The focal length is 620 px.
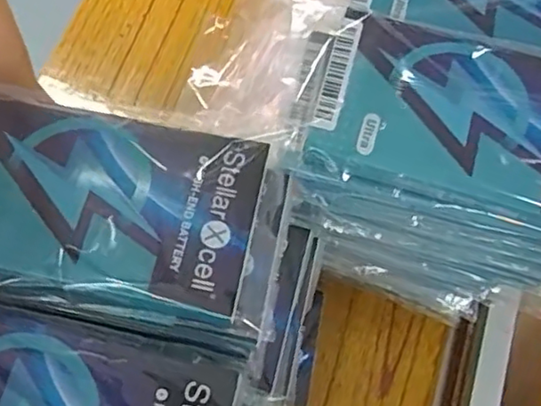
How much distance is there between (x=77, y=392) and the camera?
21.8cm

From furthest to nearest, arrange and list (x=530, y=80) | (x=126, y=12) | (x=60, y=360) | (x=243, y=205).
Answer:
(x=126, y=12), (x=530, y=80), (x=243, y=205), (x=60, y=360)

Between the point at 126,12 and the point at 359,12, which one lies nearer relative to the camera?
the point at 359,12

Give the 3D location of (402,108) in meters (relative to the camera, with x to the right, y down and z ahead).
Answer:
(0.057, -0.041, 0.274)

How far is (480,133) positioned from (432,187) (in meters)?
0.032

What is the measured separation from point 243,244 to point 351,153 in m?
0.062

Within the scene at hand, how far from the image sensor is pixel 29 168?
0.821ft

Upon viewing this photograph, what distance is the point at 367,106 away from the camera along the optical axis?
0.272 m

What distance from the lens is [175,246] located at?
239 millimetres

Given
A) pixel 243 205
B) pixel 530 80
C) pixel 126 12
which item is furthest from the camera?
pixel 126 12

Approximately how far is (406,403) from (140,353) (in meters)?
0.250

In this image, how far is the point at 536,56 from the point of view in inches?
11.51

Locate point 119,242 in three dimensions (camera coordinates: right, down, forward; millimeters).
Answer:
(-60, 16, 239)

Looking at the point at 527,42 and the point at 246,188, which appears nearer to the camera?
the point at 246,188

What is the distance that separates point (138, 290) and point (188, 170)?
54mm

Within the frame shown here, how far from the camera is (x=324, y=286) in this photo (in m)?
0.433

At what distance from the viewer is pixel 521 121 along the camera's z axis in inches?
10.79

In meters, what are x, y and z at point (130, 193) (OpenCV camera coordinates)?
(-0.058, -0.004, 0.249)

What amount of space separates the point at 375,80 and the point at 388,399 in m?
0.237

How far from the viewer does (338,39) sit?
0.287 m

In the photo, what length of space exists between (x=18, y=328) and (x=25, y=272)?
0.022m

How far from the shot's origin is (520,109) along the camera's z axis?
10.82 inches

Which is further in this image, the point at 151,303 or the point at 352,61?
the point at 352,61
